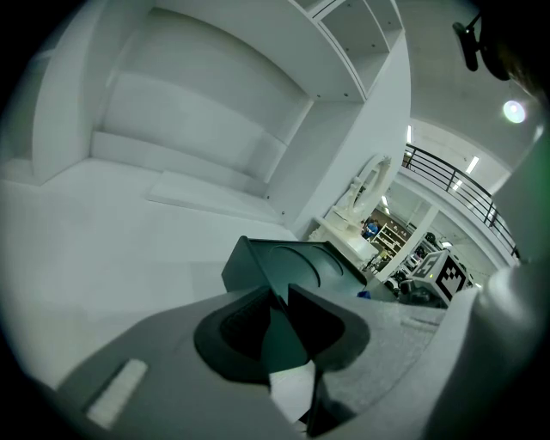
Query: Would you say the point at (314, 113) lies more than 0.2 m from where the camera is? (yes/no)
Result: yes
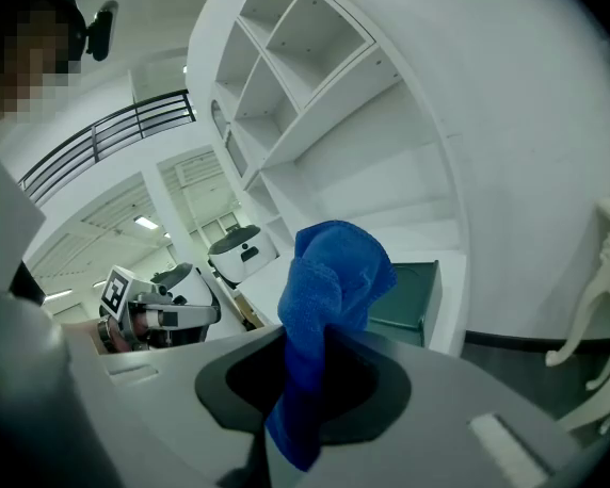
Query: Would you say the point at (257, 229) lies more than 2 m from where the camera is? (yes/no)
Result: no
